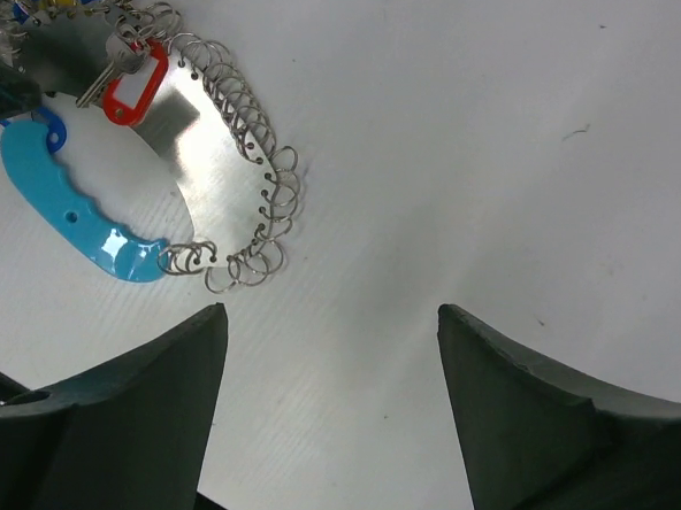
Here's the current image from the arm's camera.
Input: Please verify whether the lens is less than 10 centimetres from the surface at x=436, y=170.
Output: No
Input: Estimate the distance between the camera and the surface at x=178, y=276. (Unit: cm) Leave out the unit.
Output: 26.2
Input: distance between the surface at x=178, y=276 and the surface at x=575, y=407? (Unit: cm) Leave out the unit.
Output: 23.4
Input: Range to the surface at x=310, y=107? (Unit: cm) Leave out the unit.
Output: 25.3
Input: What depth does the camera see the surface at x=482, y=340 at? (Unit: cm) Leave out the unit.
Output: 10.8
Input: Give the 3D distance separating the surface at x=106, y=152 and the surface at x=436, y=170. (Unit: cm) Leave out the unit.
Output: 18.8
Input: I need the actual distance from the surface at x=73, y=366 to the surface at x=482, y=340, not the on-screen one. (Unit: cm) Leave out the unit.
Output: 25.6
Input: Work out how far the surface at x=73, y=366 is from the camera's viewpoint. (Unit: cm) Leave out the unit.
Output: 26.7
